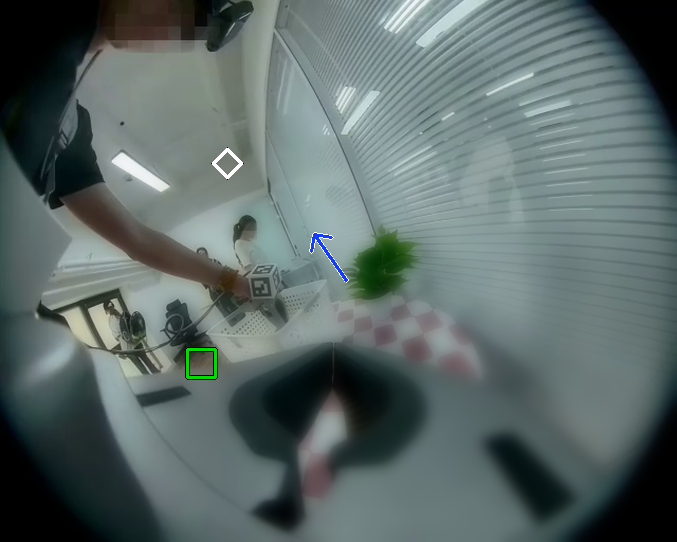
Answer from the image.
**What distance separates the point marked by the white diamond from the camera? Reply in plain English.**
The point marked by the white diamond appears at a camera distance of 274 centimetres.

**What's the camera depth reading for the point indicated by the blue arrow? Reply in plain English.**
The estimated depth of the point indicated by the blue arrow from the camera is 141 centimetres.

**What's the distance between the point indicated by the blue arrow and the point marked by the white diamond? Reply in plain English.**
The vector from the point indicated by the blue arrow to the point marked by the white diamond has a length of 322 centimetres.

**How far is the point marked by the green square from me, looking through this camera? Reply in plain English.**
The depth of the point marked by the green square is 193 centimetres.

